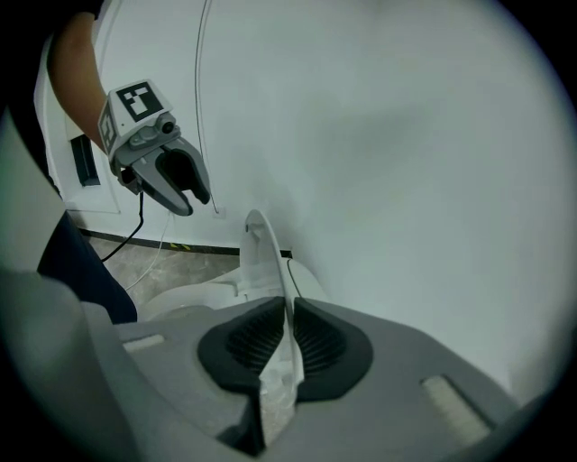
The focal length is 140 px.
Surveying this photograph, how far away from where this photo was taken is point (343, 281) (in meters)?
0.53

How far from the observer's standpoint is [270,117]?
0.57 m

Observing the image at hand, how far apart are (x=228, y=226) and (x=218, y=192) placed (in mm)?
268

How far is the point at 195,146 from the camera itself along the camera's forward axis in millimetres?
580

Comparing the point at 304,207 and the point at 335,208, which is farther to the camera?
the point at 304,207

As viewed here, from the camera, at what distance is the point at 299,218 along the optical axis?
1.01 metres

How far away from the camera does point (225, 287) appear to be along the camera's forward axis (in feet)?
1.48

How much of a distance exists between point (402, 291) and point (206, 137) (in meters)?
1.02

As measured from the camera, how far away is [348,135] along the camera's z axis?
1.838ft

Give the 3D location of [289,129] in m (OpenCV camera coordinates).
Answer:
(0.004, -0.524, 0.624)

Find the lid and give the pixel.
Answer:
(261,252)

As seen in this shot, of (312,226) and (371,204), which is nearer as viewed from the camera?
(371,204)

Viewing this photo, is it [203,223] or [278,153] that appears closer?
[278,153]

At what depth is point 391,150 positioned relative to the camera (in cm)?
34.8

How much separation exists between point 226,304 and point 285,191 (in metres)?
0.69

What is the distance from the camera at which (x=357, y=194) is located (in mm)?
508

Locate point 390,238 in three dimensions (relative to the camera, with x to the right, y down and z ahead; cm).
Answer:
(30.6, 2.8, 35.4)

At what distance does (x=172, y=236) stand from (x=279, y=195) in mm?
906
